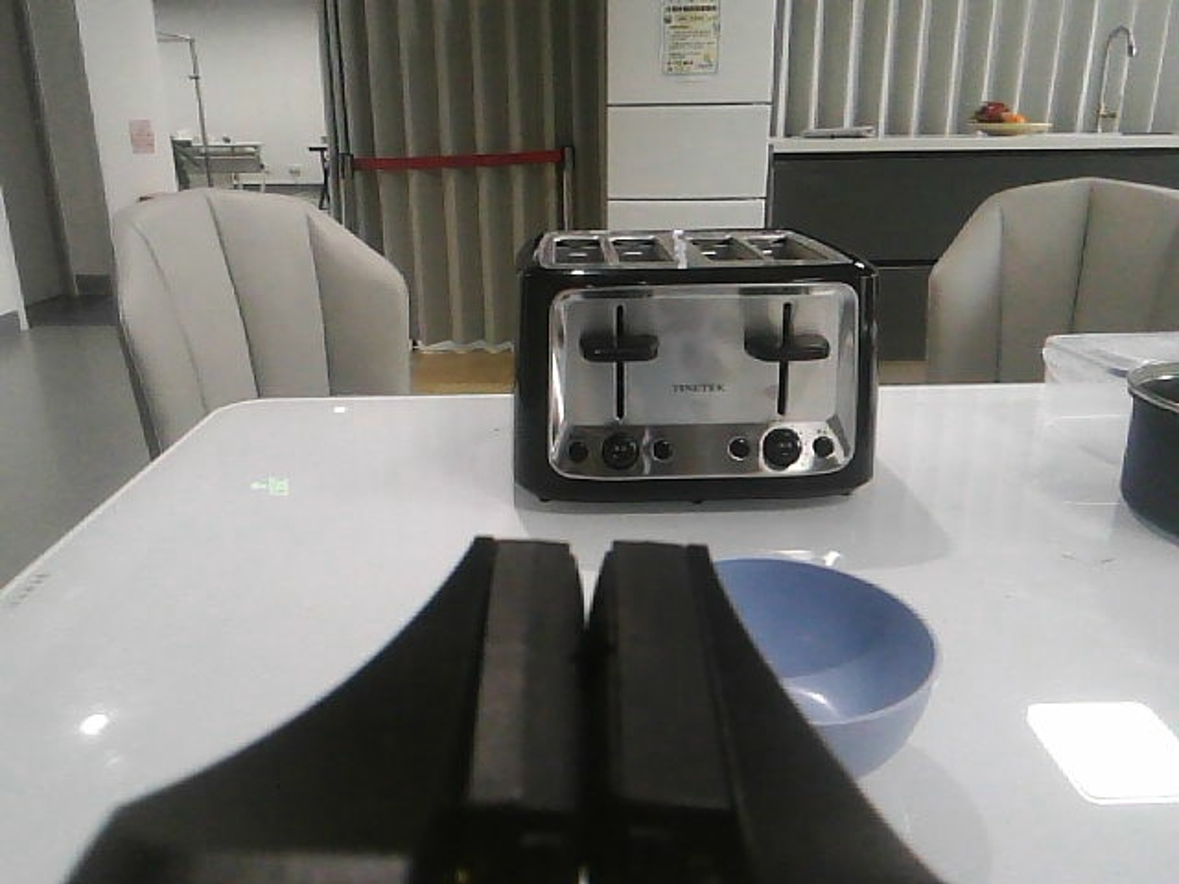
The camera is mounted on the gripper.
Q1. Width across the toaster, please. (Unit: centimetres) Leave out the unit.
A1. 25.3

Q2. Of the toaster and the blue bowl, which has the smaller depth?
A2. blue bowl

